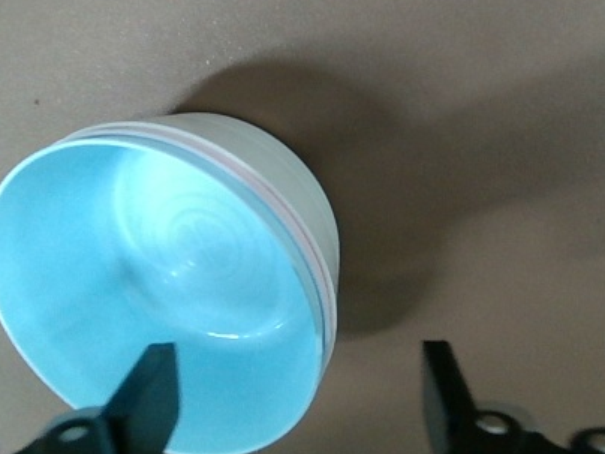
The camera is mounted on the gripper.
**Work out how far the gripper fingertips are from the pink bowl at pixel (282,204). (in cm) Tell me briefly.**
The pink bowl at pixel (282,204) is 4.6 centimetres away.

**Quick one: in the hand's frame, is the blue bowl at pixel (154,273) up or down from the tool line, and how far, in cm? Tell me briefly.**
Nudge it 0.5 centimetres up.

**Tell me how the hand must move, in its own frame, to be at the white bowl at pixel (279,164). (in cm) Reply in plain English.**
To get to the white bowl at pixel (279,164): 0.8 centimetres to the left, 5.3 centimetres up and 2.9 centimetres forward.

